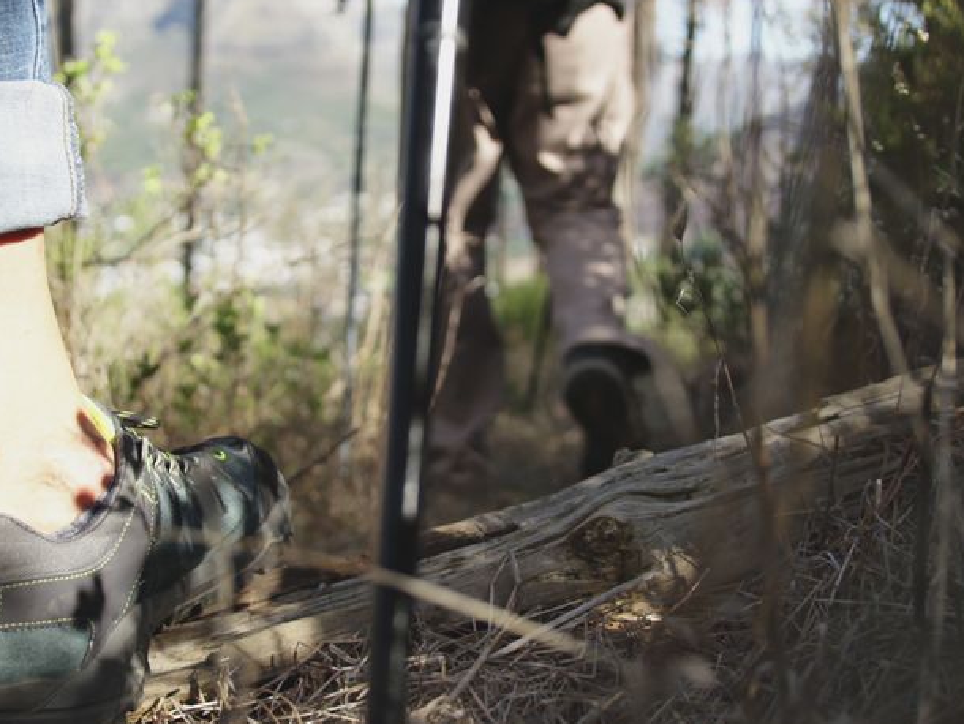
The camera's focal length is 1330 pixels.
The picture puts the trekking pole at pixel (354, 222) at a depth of 198 centimeters.
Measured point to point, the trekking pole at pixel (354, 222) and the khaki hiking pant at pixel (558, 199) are 51 centimeters apart.
